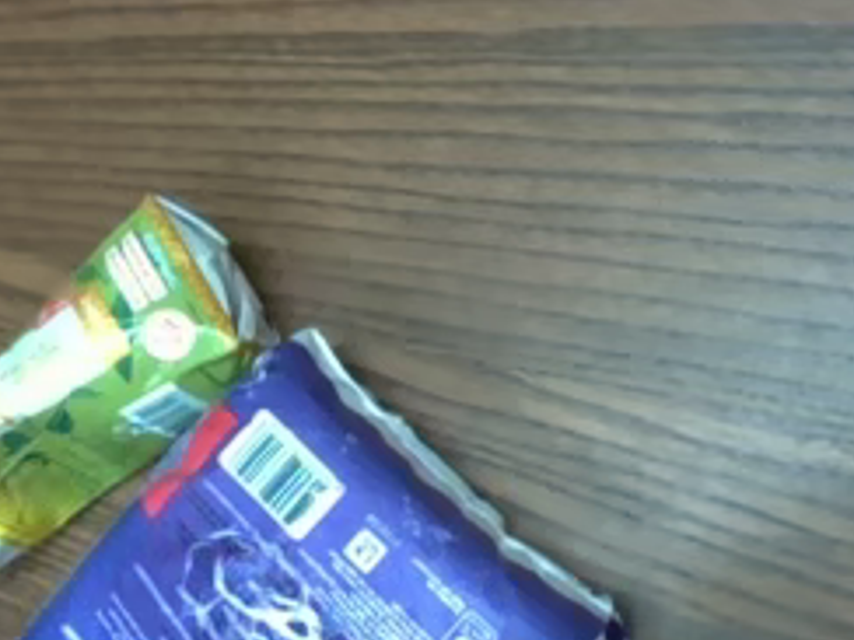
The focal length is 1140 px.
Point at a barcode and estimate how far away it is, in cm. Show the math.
Position in the image: (292, 484)
Endpoints: (238, 432), (323, 516)
Size in the image = √((323 − 238)² + (516 − 432)²) = 120 px
True size ≈ 3.2 cm
Depth = focal length × true size / size in the image = 1140 × 3.2 / 120 = 30.4 cm
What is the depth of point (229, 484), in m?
0.299
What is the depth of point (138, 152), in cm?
38.2
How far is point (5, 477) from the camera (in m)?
0.334
